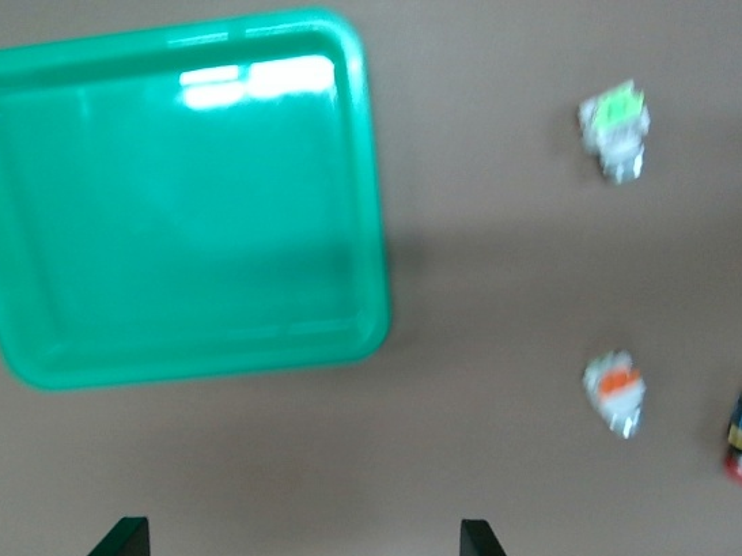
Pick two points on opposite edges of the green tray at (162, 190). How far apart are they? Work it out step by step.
Actual size: about 26.2 cm
Opposite edges: (133, 33), (172, 378)
Size in the image = sqrt((172 - 133)^2 + (378 - 33)^2) = 347 px
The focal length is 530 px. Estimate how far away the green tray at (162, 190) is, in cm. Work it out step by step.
Distance from the camera = focal length * actual size / size in the image = 530 * 26.2 / 347 = 40.0 cm
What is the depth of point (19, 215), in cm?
43.4
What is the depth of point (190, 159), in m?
0.417
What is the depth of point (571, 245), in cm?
43.3
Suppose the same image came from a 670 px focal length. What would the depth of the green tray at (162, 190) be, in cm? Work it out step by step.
Distance from the camera = focal length * actual size / size in the image = 670 * 26.2 / 347 = 50.6 cm
